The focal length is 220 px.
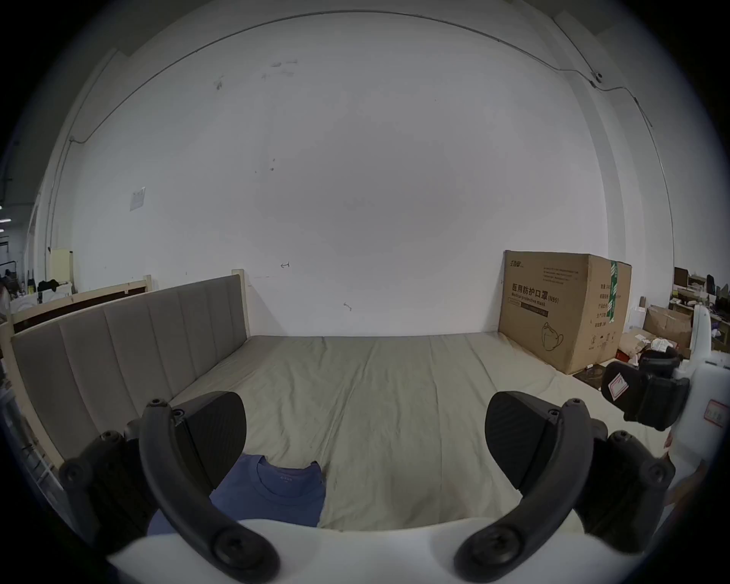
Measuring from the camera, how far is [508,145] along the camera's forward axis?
974 millimetres

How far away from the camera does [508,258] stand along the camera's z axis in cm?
109.2

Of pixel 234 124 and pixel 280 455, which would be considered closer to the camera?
pixel 280 455

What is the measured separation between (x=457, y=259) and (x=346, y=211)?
2.173 ft

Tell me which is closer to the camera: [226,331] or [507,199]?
[226,331]

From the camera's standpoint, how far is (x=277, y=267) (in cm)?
110.5

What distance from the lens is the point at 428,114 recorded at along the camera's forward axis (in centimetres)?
95.3

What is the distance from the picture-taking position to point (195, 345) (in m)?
0.656

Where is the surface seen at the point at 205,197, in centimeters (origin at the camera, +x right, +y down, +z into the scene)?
(-98.2, -58.9, 101.1)

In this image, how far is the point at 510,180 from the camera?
102.6 cm

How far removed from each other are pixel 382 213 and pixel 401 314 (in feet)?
1.807

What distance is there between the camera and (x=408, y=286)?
1.144 metres

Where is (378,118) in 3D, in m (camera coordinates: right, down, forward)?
(0.077, -0.986, 0.964)

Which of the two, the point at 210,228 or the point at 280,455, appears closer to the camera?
the point at 280,455

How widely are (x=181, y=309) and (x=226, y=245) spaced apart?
605 mm

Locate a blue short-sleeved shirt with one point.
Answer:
(276, 497)

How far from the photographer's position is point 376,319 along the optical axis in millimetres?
1167

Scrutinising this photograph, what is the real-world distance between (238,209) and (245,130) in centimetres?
53.4
